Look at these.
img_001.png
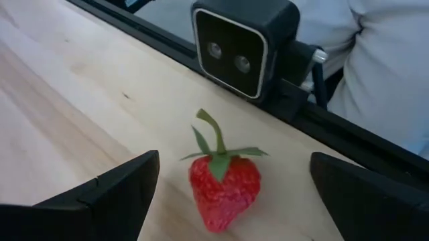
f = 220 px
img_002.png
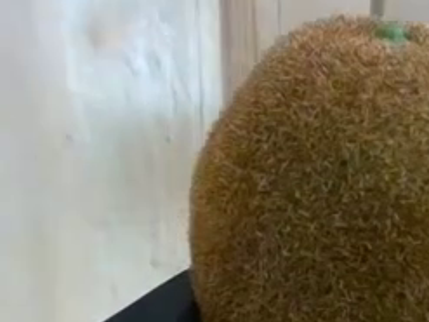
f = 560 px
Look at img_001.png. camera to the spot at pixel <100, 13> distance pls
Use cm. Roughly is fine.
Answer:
20
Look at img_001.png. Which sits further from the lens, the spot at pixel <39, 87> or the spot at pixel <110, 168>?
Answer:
spot at pixel <39, 87>
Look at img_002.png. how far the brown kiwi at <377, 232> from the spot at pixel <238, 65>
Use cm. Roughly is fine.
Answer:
10
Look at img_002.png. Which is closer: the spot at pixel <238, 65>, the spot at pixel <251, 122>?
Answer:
spot at pixel <251, 122>
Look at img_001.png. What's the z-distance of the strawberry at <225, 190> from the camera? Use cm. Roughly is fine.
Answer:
8
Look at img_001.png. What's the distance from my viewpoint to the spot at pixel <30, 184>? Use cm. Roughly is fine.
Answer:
12
